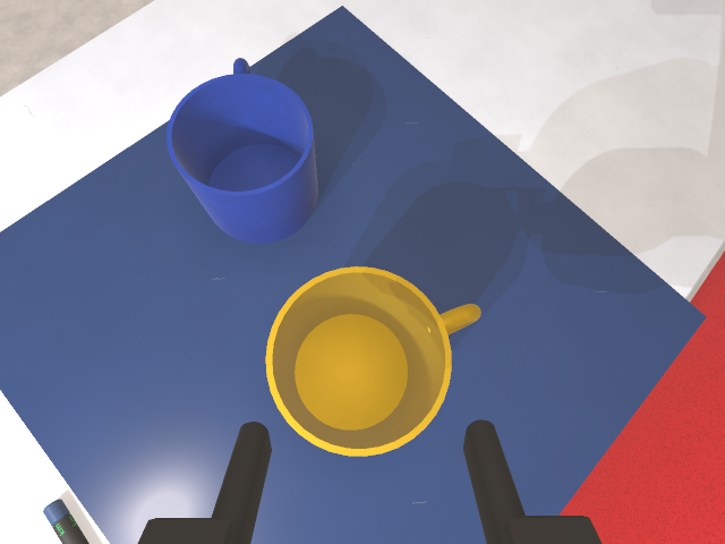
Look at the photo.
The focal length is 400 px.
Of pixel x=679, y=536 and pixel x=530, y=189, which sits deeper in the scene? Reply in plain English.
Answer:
The farther one is pixel x=679, y=536.
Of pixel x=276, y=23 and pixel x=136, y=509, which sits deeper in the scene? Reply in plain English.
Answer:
The farther one is pixel x=276, y=23.
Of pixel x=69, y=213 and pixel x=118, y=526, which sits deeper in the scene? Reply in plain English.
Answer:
The farther one is pixel x=69, y=213.
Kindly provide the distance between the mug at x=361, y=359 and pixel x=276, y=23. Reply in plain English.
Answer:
It's about 0.325 meters.
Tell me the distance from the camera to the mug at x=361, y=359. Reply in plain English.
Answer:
Somewhere near 0.291 meters.
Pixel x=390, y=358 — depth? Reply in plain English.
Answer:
Depth: 0.292 meters.
